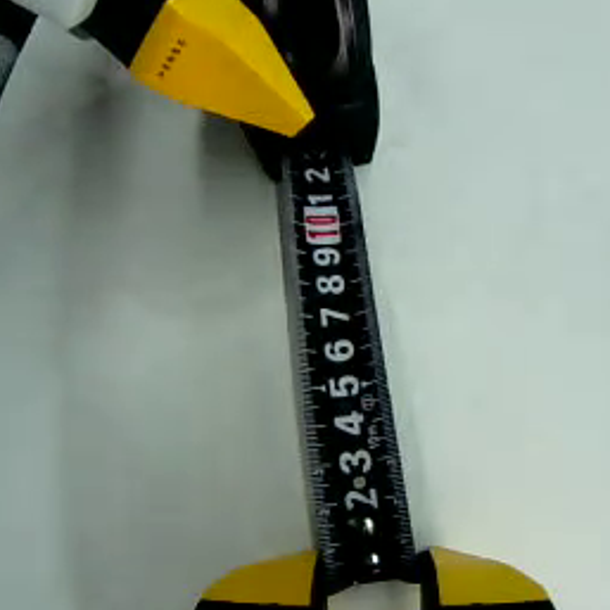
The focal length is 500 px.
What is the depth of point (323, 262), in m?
0.140
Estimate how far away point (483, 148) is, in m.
0.170
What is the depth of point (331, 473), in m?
0.120
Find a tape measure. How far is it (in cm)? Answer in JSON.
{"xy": [359, 511], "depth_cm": 11.7}
